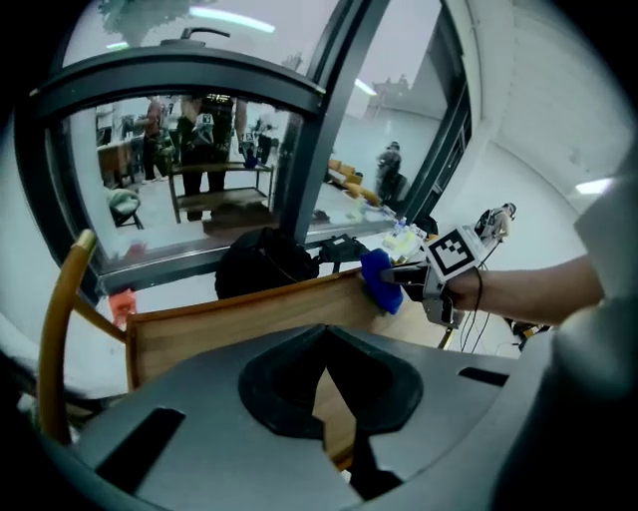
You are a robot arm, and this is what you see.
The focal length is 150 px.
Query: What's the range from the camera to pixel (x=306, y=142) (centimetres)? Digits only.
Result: 46.3
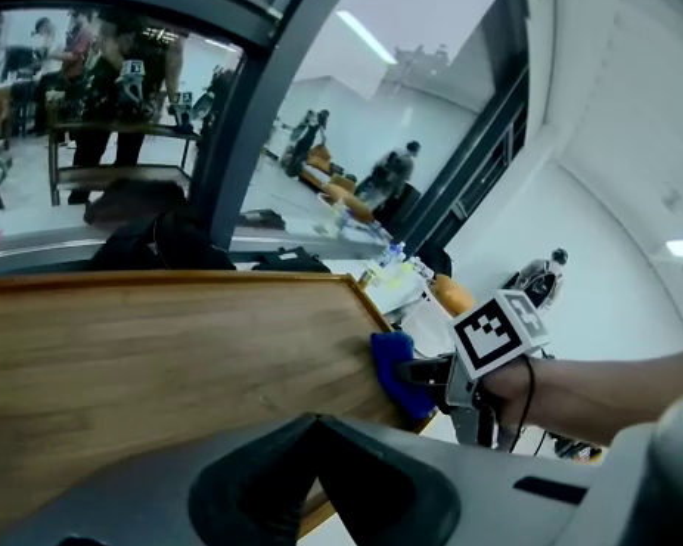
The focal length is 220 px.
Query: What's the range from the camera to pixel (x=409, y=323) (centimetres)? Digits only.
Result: 171.5
